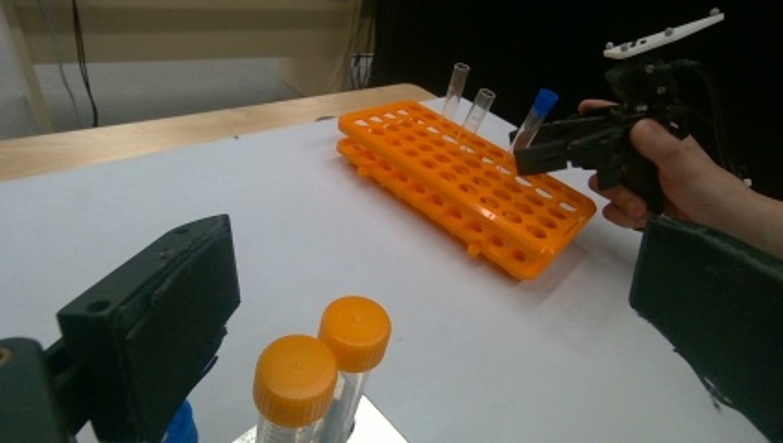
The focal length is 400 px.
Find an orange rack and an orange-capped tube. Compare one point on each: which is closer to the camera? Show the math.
Orange rack: pixel (517, 216), depth ~ 33.4 cm
Orange-capped tube: pixel (298, 364), depth ~ 10.2 cm
Depths: 10.2 < 33.4
Closer: orange-capped tube
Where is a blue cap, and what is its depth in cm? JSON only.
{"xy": [547, 96], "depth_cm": 33.6}
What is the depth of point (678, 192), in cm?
31.5
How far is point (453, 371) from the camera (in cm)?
26.0
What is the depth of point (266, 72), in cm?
232.5
